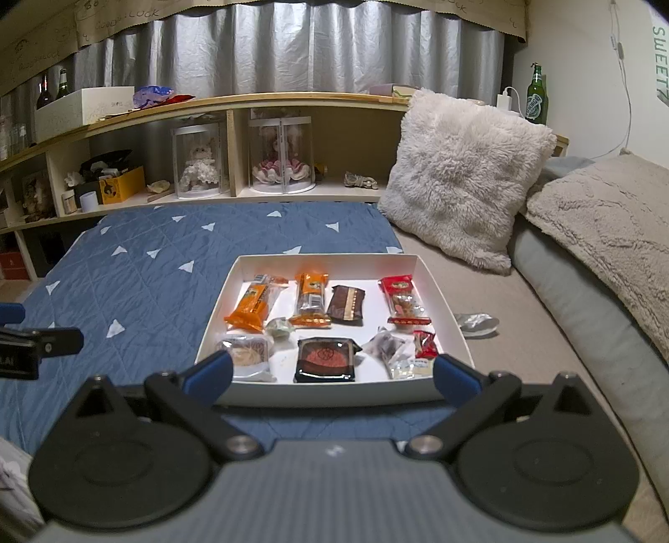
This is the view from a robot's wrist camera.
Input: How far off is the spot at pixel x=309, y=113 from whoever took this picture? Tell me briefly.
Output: The spot at pixel x=309, y=113 has a depth from the camera of 81.9 centimeters.
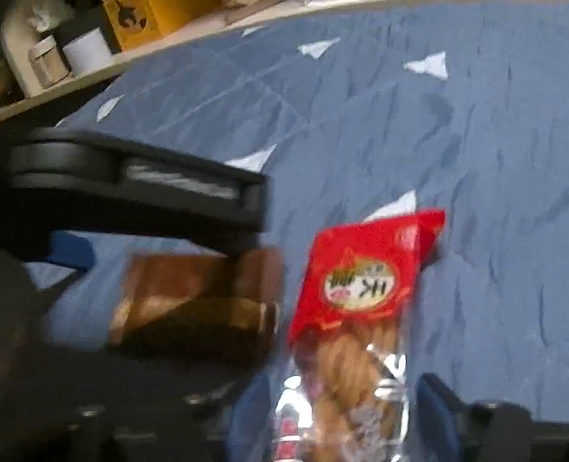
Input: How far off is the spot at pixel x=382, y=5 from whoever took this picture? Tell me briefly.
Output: The spot at pixel x=382, y=5 has a depth from the camera of 46.1 centimeters.
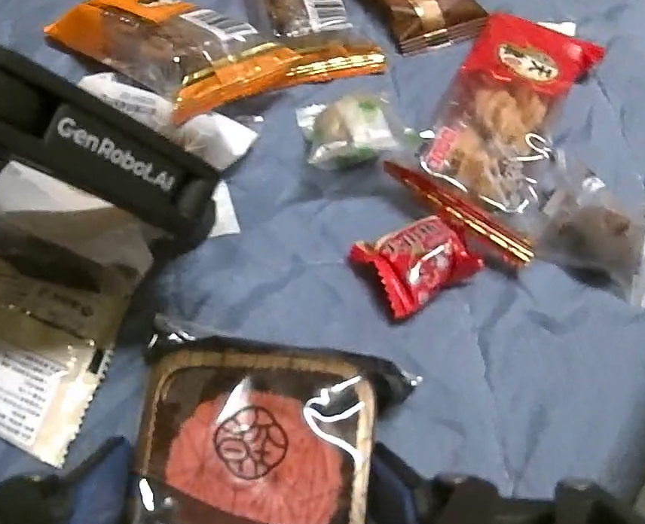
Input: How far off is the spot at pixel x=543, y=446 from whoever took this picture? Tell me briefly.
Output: The spot at pixel x=543, y=446 has a depth from the camera of 16.4 centimeters.
